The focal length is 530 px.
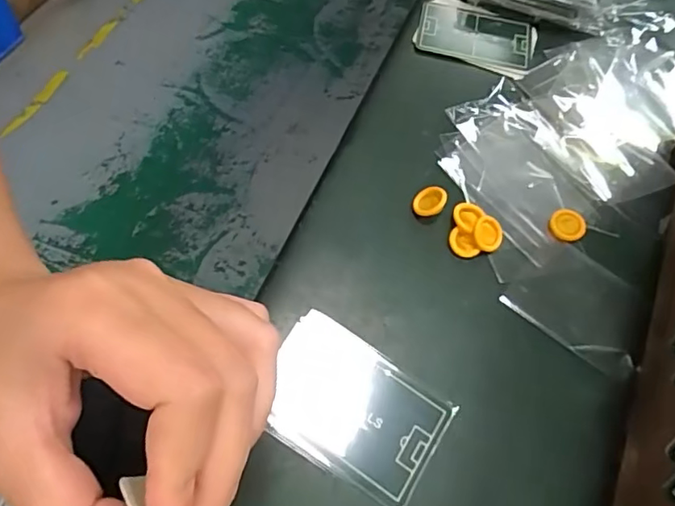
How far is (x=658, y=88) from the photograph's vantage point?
42.1cm

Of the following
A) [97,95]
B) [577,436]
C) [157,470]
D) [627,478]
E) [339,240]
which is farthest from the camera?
[97,95]

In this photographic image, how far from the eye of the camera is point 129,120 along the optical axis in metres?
1.245

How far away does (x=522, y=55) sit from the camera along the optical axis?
15.76 inches

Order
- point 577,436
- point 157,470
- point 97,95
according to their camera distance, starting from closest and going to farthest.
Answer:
1. point 157,470
2. point 577,436
3. point 97,95

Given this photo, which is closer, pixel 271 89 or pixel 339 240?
pixel 339 240

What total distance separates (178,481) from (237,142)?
1185 millimetres

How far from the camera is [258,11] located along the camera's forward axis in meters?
1.459

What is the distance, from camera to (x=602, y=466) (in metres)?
0.266

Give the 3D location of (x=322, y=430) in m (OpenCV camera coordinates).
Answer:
(-0.007, 0.084, 0.262)

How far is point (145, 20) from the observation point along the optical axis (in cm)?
141.7

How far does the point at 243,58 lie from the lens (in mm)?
1370

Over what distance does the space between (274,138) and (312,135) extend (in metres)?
0.093

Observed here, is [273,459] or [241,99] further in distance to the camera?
[241,99]

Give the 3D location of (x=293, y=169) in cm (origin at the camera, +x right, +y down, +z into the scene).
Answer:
(-10.4, -19.7, 123.4)

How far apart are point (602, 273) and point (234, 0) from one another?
1478mm

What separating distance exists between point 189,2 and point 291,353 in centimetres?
150.0

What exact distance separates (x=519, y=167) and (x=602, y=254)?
0.070 meters

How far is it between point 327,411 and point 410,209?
12.7cm

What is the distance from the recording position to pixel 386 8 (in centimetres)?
151.0

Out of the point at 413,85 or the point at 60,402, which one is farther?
the point at 413,85

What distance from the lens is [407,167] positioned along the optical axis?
335 mm

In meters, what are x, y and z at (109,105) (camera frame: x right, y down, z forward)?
(-0.549, -0.355, 1.249)
